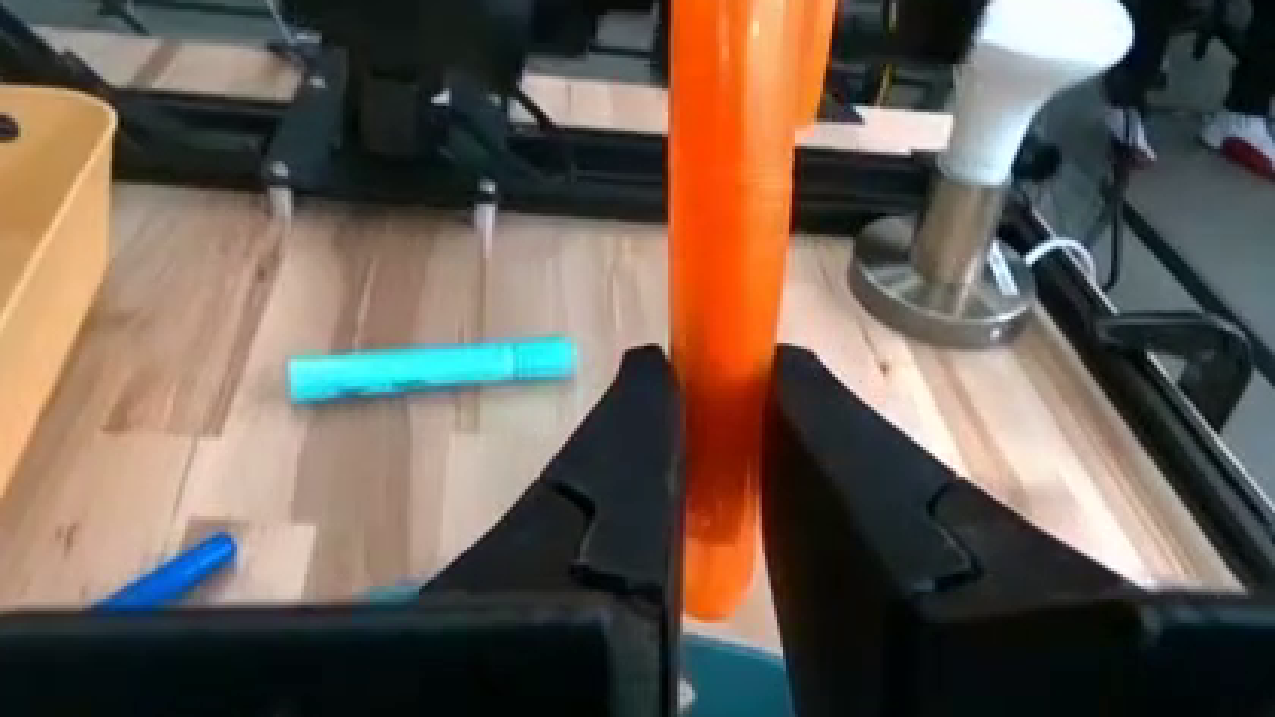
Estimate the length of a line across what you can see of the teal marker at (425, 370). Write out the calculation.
True size: about 12.1 cm
Edges: (288, 381), (576, 358)
Size in the image = sqrt((576 - 288)^2 + (381 - 358)^2) = 289 px
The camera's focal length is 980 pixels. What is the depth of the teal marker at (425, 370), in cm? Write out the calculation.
Depth = focal length * true size / size in the image = 980 * 12.1 / 289 = 41.0 cm
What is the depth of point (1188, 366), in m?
0.493
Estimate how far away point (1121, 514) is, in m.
0.420
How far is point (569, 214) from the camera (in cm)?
56.1
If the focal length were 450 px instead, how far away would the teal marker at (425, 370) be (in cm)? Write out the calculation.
Depth = focal length * true size / size in the image = 450 * 12.1 / 289 = 18.8 cm
